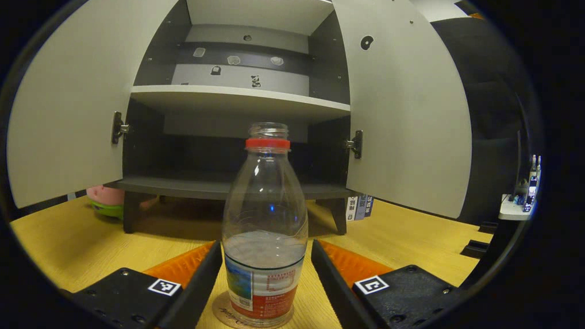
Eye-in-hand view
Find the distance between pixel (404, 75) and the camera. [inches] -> Somewhere near 9.5 in.
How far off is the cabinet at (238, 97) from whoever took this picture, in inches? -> It's about 13.2 in away.
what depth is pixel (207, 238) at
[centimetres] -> Its depth is about 34.4 cm.
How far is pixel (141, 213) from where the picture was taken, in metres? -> The camera is 0.358 m from pixel (141, 213).
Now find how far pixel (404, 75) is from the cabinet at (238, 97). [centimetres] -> Straight line: 32.7 cm.
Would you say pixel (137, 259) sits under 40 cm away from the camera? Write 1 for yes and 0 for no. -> 1
